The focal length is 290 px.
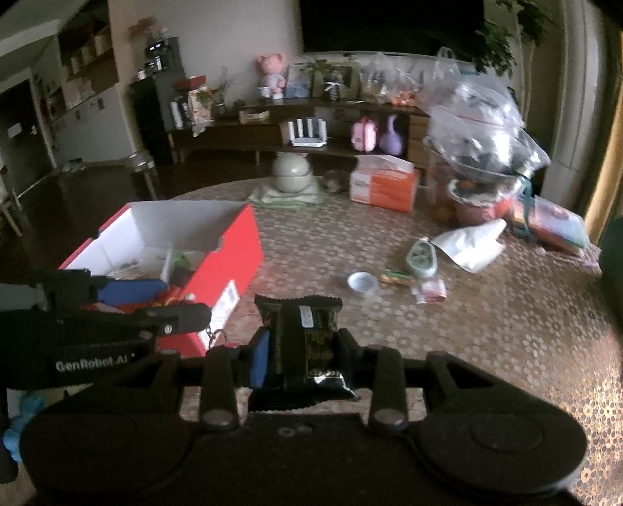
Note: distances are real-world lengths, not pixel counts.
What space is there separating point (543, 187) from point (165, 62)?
311.9 centimetres

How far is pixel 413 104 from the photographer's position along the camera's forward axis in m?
1.439

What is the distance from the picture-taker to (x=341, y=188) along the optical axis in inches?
24.69

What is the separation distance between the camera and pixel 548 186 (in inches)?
48.91

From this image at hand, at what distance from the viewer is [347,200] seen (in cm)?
60.7

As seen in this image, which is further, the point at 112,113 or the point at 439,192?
the point at 112,113

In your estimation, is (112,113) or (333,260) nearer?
(333,260)

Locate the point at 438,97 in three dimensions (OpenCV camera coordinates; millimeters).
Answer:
(240, -305, 421)

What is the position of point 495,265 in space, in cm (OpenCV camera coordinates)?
(32.3, 0.0, 42.0)

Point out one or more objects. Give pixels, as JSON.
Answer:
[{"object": "dark snack packet", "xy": [306, 342]}]

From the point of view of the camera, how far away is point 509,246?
0.454 m

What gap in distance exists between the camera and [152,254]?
51.6 centimetres

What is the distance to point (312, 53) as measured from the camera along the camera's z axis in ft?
5.262

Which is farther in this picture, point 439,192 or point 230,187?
point 230,187

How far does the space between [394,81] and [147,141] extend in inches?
92.51

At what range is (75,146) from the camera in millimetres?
2948

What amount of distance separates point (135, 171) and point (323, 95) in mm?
1593

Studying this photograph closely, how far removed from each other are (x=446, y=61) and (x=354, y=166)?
3.114ft
